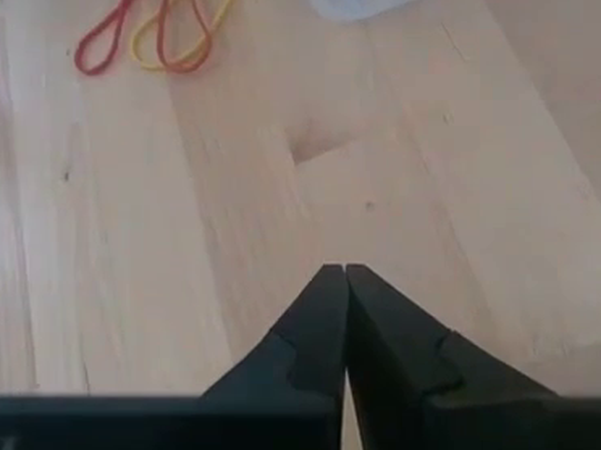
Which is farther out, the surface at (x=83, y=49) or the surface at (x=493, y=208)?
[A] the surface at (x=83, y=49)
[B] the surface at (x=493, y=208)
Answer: A
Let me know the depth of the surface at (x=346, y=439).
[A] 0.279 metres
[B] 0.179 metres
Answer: B
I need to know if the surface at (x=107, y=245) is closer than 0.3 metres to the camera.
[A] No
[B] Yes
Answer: B
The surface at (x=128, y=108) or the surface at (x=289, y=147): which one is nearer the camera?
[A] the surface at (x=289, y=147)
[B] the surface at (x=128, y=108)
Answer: A
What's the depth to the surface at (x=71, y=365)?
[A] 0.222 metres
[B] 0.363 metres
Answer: A
